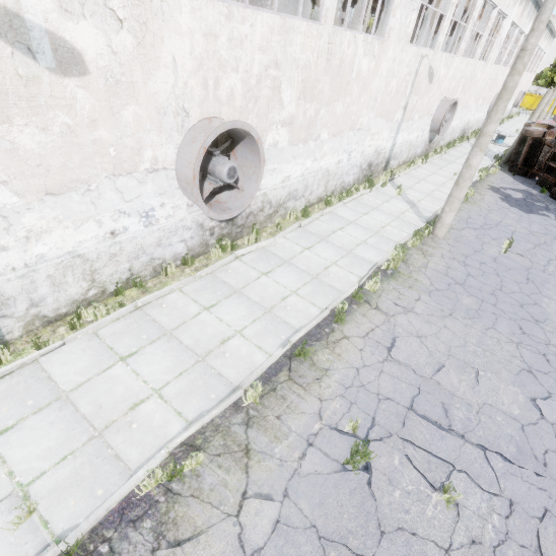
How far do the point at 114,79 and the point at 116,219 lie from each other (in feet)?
7.91

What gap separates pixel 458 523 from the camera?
4.46 m

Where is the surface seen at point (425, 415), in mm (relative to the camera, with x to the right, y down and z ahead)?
(2761, 2571, 5791)

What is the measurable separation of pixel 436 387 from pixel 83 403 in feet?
21.4

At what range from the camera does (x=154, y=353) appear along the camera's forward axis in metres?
6.35

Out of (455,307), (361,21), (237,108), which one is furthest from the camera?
(361,21)

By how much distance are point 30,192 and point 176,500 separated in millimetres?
5134

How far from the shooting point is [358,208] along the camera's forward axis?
43.2 ft

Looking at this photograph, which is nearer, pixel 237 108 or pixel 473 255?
pixel 237 108

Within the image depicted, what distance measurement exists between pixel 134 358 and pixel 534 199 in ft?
69.0

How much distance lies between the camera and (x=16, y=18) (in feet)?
14.6

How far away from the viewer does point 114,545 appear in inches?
157

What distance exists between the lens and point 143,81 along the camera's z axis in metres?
5.94

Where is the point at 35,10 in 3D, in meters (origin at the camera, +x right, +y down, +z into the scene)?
(-3.11, -3.43, 4.54)

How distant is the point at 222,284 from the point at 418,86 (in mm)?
14163

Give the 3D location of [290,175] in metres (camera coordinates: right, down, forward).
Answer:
(0.44, -3.30, 10.63)

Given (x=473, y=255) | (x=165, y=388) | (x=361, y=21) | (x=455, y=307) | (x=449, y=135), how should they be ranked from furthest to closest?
1. (x=449, y=135)
2. (x=473, y=255)
3. (x=361, y=21)
4. (x=455, y=307)
5. (x=165, y=388)

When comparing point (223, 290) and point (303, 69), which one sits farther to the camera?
point (303, 69)

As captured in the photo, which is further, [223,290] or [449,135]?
[449,135]

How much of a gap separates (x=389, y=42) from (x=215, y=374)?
12528 millimetres

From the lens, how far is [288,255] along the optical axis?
9.73 meters

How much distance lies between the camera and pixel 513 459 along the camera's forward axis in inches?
208

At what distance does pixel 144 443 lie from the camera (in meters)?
4.98
